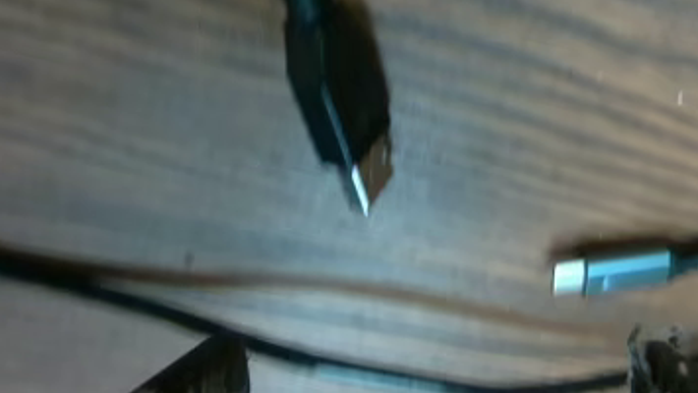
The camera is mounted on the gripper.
> What's the distance from my viewpoint to the point at column 520, row 325?
168 mm.
> Need depth of the point at column 10, row 270 from the camera.
159 mm.
> From the camera, how far is the point at column 240, row 285?
160 mm.
> From the camera's point of view, which is nearer: the point at column 93, row 189 or the point at column 341, row 364?
The point at column 93, row 189.
> Estimate the camera's range to the point at column 392, row 266.
155 mm.
